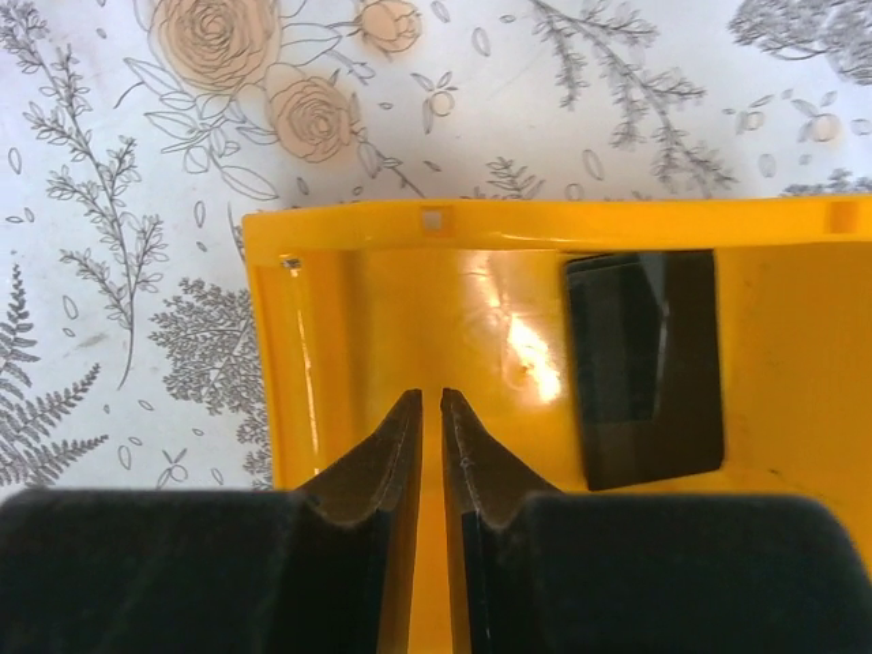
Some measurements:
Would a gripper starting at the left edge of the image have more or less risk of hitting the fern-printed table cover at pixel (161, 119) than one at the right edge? More.
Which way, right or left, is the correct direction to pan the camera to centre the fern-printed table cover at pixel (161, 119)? Left.
